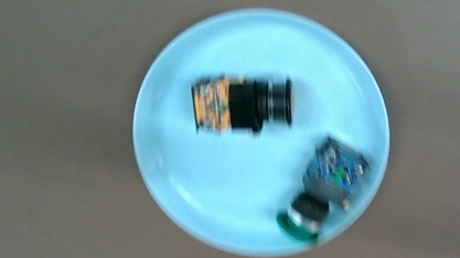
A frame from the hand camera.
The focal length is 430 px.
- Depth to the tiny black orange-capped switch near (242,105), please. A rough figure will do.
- 11 inches or so.
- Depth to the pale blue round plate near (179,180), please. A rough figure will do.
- 13 inches or so.
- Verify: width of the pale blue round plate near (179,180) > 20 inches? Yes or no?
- no
